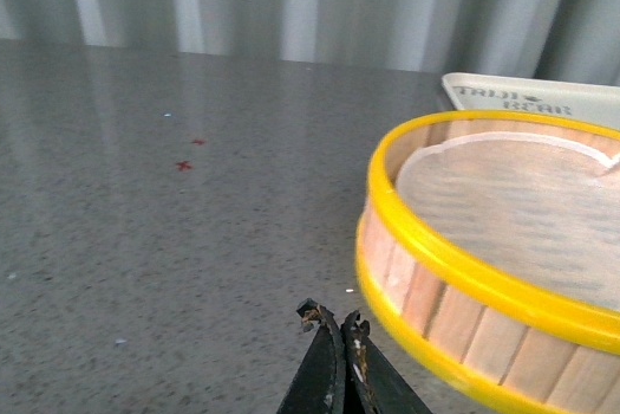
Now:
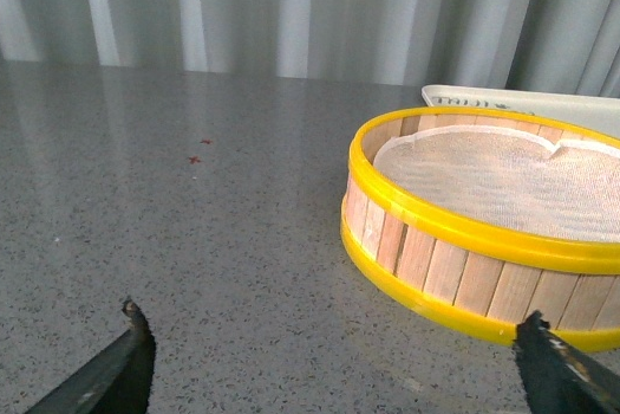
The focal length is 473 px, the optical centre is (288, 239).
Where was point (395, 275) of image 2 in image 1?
[425, 338]
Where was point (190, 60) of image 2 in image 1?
[185, 41]
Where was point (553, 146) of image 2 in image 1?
[609, 160]
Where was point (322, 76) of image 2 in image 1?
[331, 60]
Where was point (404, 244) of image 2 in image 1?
[441, 305]
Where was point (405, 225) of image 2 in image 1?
[444, 283]
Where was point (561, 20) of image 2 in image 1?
[602, 0]
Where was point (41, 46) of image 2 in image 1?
[20, 23]
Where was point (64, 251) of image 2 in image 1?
[18, 293]
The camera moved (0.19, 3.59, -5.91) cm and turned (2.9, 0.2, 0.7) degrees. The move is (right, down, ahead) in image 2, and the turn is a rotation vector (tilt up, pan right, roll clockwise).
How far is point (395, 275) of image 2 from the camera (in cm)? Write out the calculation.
In image 1: (425, 338)
Lens distortion: small
Without the rotation = (425, 338) rotated by (-2.9, -0.2, -0.7) degrees = (426, 361)
Shift in y = 361 - 275 = 86 px
Pixels from centre = 361 - 239 = 122 px
Depth = (focal length × move down - pixels from centre × move ahead) / shift = (473 × 3.59 - 122 × (-5.91)) / 86 = (1698.07 - (-721.02)) / 86 = 2419.09 / 86 = 28.1 cm
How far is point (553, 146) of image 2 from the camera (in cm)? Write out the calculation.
In image 1: (609, 160)
Lens distortion: small
Without the rotation = (609, 160) rotated by (-2.9, -0.2, -0.7) degrees = (603, 181)
Shift in x = 603 - 553 = 50 px
Pixels from centre = 603 - 288 = 315 px
Depth = (focal length × move right - pixels from centre × move ahead) / shift = (473 × 0.19 - 315 × (-5.91)) / 50 = (89.87 - (-1861.65)) / 50 = 1951.52 / 50 = 39.0 cm
